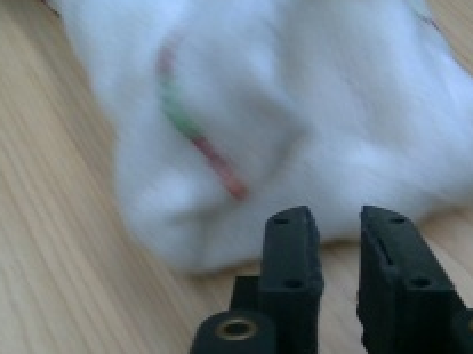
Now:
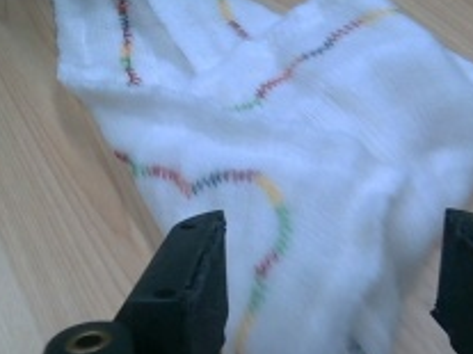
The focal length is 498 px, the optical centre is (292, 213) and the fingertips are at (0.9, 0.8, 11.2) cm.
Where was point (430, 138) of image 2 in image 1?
[366, 124]
